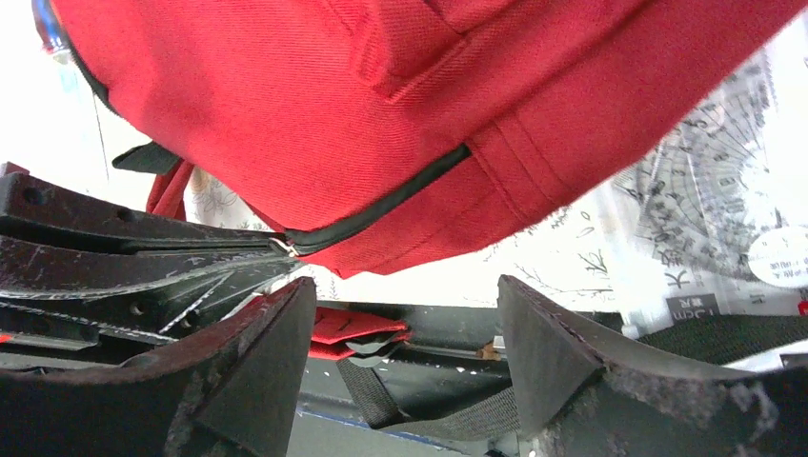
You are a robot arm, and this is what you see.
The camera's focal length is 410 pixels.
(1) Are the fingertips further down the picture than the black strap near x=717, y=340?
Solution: no
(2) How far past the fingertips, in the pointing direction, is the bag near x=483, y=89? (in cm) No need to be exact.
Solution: 4 cm
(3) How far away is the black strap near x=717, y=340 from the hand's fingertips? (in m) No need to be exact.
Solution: 0.14 m
